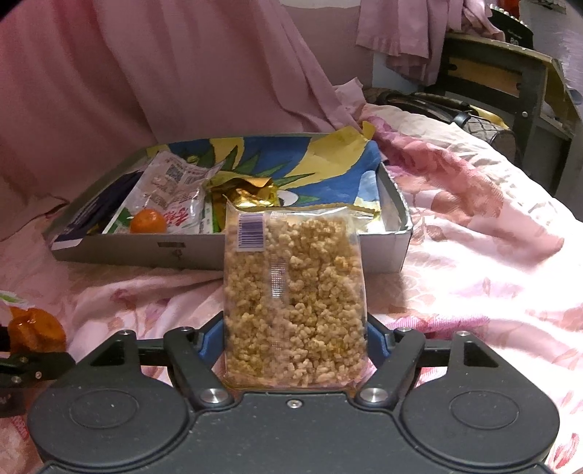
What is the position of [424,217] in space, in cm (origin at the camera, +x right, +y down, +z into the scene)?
(13.0, -3.4, 25.0)

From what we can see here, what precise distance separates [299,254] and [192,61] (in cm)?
42.1

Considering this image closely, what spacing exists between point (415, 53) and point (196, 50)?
1.493 ft

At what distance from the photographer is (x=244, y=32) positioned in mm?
322

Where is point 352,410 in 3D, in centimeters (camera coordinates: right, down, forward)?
(1.3, 3.5, 5.2)

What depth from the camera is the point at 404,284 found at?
0.665 feet

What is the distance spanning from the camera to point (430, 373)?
12.9cm

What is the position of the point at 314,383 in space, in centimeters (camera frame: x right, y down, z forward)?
(0.9, 5.7, 10.8)

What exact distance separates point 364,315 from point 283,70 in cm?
39.6

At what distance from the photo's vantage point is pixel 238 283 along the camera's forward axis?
12.5 cm

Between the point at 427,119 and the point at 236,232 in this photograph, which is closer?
the point at 236,232

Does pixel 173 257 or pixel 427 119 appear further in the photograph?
pixel 427 119

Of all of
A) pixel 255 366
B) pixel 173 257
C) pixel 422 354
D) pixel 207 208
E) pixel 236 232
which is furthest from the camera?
pixel 207 208

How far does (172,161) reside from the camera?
288 mm

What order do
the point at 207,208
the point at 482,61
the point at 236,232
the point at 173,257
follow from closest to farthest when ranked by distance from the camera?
the point at 236,232 < the point at 173,257 < the point at 207,208 < the point at 482,61

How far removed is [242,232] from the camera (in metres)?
0.130

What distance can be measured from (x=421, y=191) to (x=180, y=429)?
29.4cm

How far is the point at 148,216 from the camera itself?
203 millimetres

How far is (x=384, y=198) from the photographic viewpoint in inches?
9.43

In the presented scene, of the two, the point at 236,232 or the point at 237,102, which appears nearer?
the point at 236,232

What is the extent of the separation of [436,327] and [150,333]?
0.622 ft

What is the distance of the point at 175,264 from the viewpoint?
0.195 metres

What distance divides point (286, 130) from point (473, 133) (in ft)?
0.999
